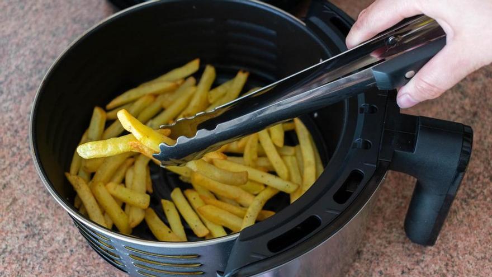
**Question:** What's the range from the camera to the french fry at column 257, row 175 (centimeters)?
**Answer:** 61.2 centimetres.

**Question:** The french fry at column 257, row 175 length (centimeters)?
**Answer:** 6.5 centimetres.

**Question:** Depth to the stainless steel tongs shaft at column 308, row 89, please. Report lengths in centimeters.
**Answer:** 50.9 centimetres.

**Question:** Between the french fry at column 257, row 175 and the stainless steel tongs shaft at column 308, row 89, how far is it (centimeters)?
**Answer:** 12.2 centimetres.

